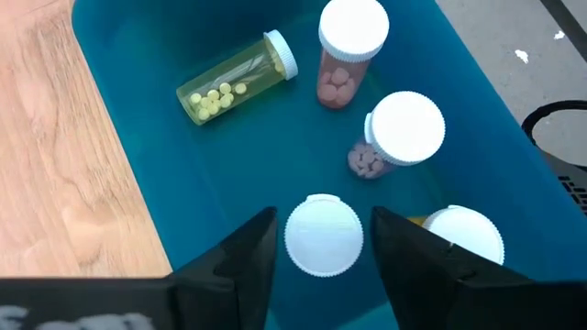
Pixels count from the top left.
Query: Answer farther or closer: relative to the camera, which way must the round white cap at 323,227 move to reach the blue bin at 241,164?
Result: Farther
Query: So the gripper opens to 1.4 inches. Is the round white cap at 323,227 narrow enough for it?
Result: Yes
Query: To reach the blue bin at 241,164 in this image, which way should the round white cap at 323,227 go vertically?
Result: Up
